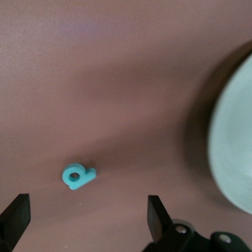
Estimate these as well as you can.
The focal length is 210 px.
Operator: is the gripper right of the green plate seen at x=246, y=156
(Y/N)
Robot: N
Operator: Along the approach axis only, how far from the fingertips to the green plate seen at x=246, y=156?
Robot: 48 mm
